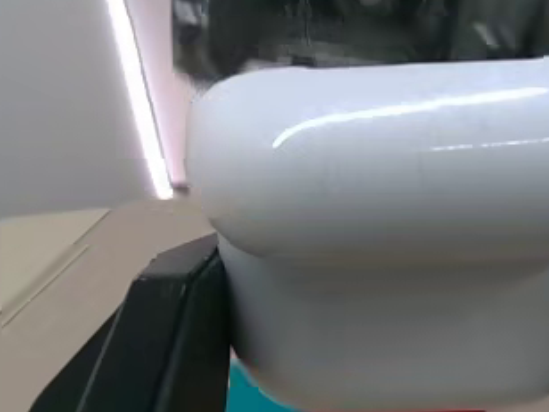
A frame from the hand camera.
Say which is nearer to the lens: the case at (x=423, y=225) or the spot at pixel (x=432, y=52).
case at (x=423, y=225)
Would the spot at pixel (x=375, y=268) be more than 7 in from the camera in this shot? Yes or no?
no
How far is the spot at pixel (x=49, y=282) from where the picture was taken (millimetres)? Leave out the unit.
550
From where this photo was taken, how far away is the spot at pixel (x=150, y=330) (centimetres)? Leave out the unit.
7.5
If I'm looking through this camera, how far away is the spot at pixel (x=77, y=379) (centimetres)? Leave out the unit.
7.0
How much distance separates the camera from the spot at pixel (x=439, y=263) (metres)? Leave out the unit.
0.076
